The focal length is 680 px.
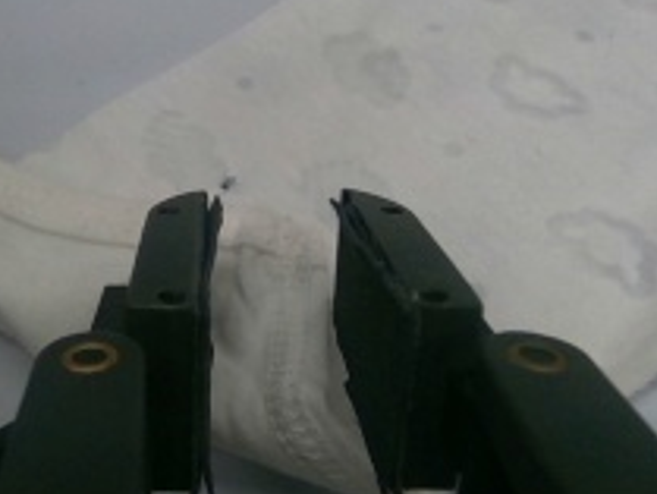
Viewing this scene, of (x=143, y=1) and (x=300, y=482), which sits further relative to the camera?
(x=143, y=1)

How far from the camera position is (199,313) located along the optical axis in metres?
0.074

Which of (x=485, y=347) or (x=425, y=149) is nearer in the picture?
(x=485, y=347)

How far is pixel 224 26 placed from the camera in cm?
14.9

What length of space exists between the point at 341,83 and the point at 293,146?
1.9cm

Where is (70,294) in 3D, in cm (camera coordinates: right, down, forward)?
(-3.8, 0.7, 9.6)

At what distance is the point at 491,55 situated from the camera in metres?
0.149

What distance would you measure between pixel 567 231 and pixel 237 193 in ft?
0.194

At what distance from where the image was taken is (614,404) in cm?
6.8

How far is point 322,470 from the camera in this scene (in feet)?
0.326

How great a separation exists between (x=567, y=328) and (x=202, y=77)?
0.084 meters

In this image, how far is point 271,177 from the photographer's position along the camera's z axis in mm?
130

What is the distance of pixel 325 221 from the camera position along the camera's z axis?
0.121 m

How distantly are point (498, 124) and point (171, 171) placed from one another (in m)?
0.065

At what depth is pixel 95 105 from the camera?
0.445 ft

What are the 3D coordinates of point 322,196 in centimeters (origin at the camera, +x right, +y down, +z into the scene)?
(-0.2, -1.0, 12.9)

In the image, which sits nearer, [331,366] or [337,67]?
[331,366]

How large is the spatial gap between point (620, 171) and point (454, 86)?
0.113 feet

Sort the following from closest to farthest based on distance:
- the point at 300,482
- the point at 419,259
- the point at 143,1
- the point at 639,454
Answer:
the point at 639,454, the point at 419,259, the point at 300,482, the point at 143,1

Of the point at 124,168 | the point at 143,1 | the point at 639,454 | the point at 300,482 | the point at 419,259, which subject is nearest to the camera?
the point at 639,454

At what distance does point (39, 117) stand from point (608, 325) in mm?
112

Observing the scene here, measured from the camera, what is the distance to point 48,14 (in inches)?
5.82

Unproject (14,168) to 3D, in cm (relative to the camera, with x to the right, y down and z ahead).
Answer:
(-5.7, -1.4, 11.7)
